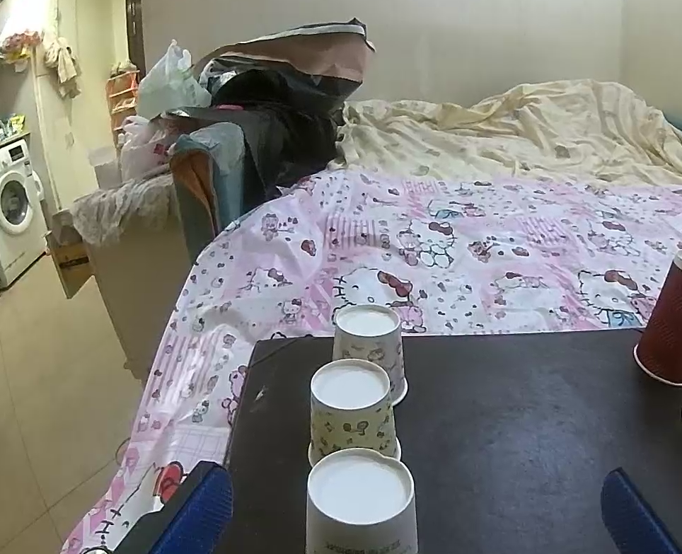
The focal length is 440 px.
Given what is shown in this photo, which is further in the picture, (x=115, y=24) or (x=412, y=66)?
(x=115, y=24)

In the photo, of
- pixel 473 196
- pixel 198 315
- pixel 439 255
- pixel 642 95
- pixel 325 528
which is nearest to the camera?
pixel 325 528

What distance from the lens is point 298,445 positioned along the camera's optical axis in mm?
329

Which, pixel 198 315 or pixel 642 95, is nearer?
pixel 198 315

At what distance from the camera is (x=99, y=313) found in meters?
1.619

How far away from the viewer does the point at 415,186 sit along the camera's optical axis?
0.981 metres

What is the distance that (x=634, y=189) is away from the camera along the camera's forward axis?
3.138 ft

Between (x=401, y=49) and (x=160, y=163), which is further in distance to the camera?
(x=401, y=49)

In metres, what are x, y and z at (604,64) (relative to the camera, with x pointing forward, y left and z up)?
(1.534, -1.110, 1.014)

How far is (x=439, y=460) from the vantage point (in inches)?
11.97

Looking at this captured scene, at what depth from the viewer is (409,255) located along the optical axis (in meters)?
0.636

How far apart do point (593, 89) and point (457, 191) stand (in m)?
1.069

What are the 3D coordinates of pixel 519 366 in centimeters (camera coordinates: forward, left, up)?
(40.0, -17.6, -8.6)

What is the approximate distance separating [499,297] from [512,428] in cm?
23.5

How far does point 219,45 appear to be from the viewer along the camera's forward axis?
1.577 meters

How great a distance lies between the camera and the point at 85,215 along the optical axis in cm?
81.7

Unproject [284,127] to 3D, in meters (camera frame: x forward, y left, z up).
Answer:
(1.191, 0.169, 0.428)

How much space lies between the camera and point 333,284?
1.767 ft

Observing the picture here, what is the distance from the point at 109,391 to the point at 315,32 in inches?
48.99

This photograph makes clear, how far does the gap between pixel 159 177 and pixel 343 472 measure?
2.739 feet

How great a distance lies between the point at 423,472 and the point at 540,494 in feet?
0.296

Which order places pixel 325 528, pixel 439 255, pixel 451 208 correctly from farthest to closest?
pixel 451 208
pixel 439 255
pixel 325 528

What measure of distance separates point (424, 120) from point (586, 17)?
3.057 feet
